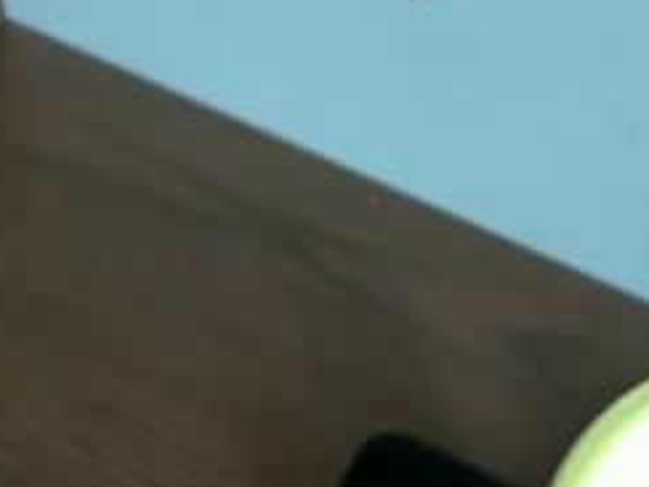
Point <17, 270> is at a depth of 0.60 m.
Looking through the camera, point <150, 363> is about 0.56 m away.
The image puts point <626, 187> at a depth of 0.61 m.
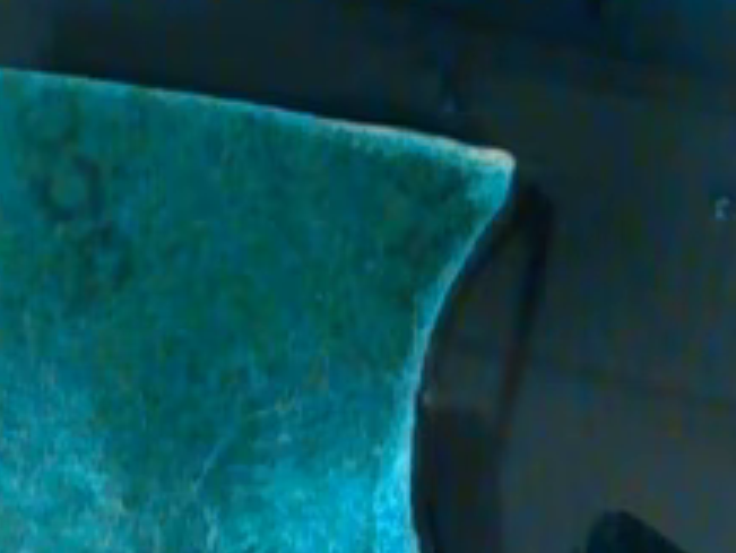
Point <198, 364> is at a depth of 0.12 m.
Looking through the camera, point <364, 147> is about 0.13 m away.
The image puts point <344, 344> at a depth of 0.13 m.
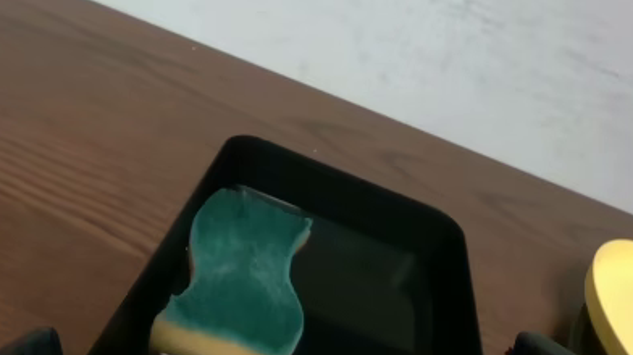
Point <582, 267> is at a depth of 0.50 m.
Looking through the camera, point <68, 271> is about 0.29 m away.
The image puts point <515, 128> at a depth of 0.60 m.
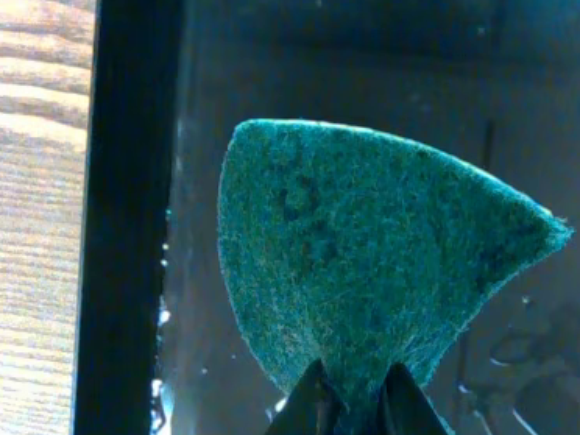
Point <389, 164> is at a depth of 0.09 m.
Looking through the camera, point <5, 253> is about 0.20 m away.
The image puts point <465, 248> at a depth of 0.08 m.
